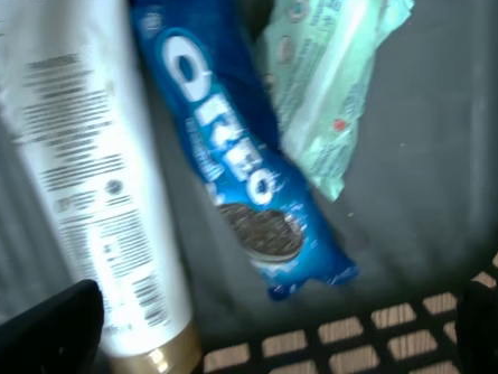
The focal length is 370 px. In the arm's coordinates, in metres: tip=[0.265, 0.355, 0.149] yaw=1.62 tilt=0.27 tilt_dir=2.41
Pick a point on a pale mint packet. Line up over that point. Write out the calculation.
Pale mint packet: pixel (341, 9)
Where the gripper would land: (239, 198)
Offset right in the picture: about 0.047 m
Offset up in the picture: about 0.087 m
Picture right, in the arm's axes = (cos(yaw), sin(yaw)) = (cos(1.62), sin(1.62)) = (-0.049, 0.999)
Picture up, in the arm's axes = (-sin(yaw), cos(yaw)) = (-0.999, -0.049)
Move = offset right * picture right + offset up * picture up = 0.047 * (-0.049, 0.999) + 0.087 * (-0.999, -0.049) = (-0.089, 0.043) m
Target = tip + move = (0.265, 0.355) + (-0.089, 0.043) = (0.176, 0.398) m
Distance to move = sqrt((-0.089)^2 + 0.043^2) = 0.099 m
Lined up already (within 0.02 m)? 0.099 >= 0.02, so no
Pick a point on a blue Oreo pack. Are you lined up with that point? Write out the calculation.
Blue Oreo pack: pixel (185, 17)
Where the gripper would land: (239, 198)
Offset right in the picture: about -0.021 m
Offset up in the picture: about 0.081 m
Picture right, in the arm's axes = (cos(yaw), sin(yaw)) = (cos(1.62), sin(1.62)) = (-0.049, 0.999)
Picture up, in the arm's axes = (-sin(yaw), cos(yaw)) = (-0.999, -0.049)
Move = offset right * picture right + offset up * picture up = -0.021 * (-0.049, 0.999) + 0.081 * (-0.999, -0.049) = (-0.080, -0.025) m
Target = tip + move = (0.265, 0.355) + (-0.080, -0.025) = (0.185, 0.330) m
Distance to move = sqrt((-0.080)^2 + (-0.025)^2) = 0.084 m
Lined up (within 0.02 m)? 0.084 >= 0.02, so no
